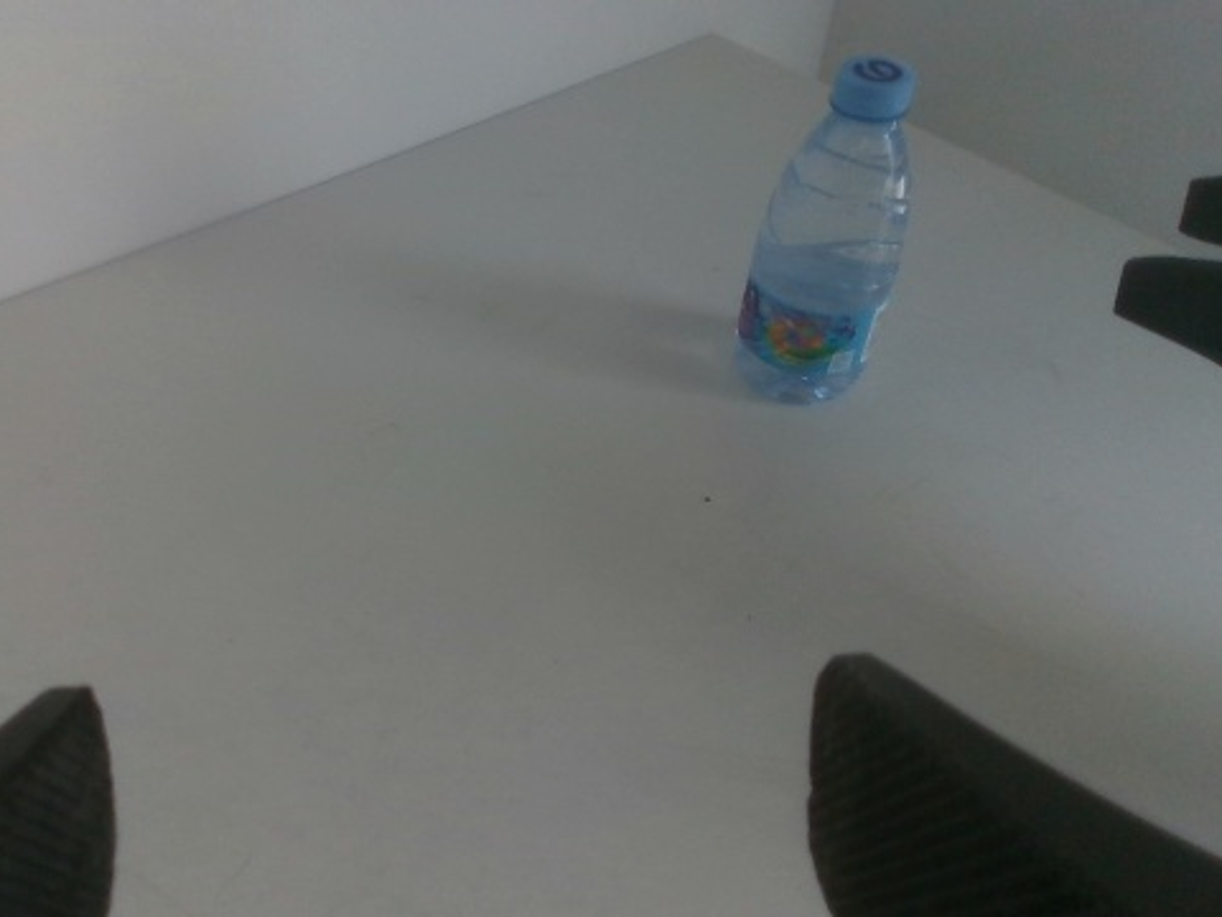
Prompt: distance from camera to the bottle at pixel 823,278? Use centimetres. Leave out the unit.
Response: 52.1

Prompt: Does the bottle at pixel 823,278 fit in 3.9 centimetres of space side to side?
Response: No

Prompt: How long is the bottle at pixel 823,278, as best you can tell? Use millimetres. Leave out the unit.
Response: 163

